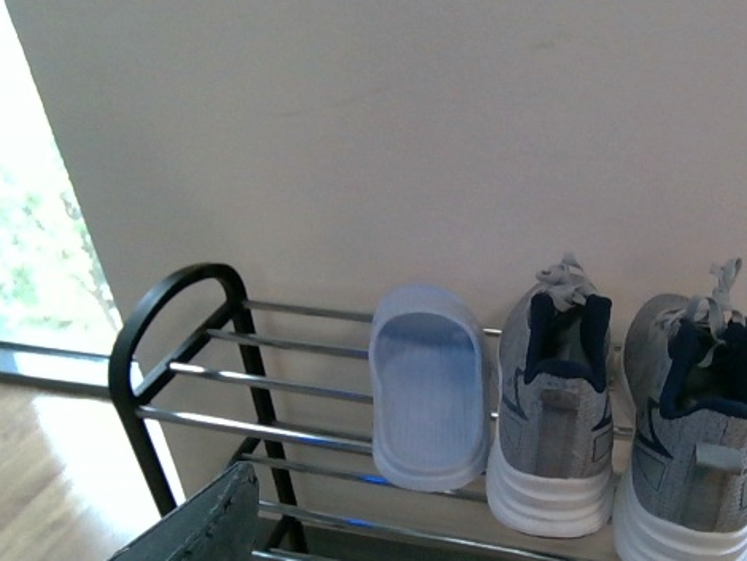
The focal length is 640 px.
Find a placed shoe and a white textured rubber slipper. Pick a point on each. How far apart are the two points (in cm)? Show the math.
Placed shoe: pixel (549, 469), depth ≈ 38.2 cm
White textured rubber slipper: pixel (428, 358), depth ≈ 48.5 cm
Offset in the image plane ≈ 10.2 cm
Depth offset = 48.5 - 38.2 = 10.3 cm
Distance = √(offset in the image plane² + depth offset²) = √(10.2² + 10.3²) = 14.5 cm
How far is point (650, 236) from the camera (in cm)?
53.4
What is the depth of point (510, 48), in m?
0.482
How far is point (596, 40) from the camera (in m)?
0.467
